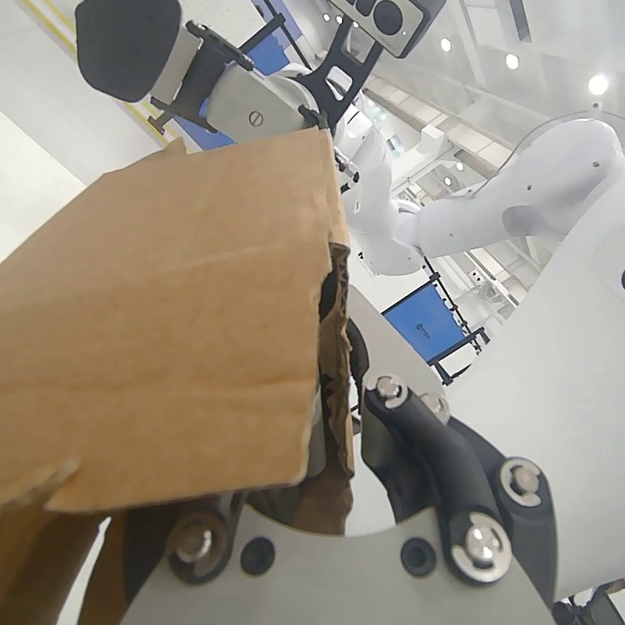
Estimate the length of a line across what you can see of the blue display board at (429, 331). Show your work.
Real size: about 72.3 cm
Opposite edges: (407, 297), (444, 353)
Size in pixels = sqrt((444 - 407)^2 + (353 - 297)^2) = 67 px
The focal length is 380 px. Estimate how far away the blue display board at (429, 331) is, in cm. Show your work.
Distance from the camera = focal length * real size / size in pixels = 380 * 72.3 / 67 = 410.1 cm
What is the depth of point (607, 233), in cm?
28.7
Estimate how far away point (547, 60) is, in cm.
466.1
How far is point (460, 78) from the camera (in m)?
6.112
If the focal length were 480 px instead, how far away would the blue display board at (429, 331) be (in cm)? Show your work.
Distance from the camera = focal length * real size / size in pixels = 480 * 72.3 / 67 = 518.0 cm
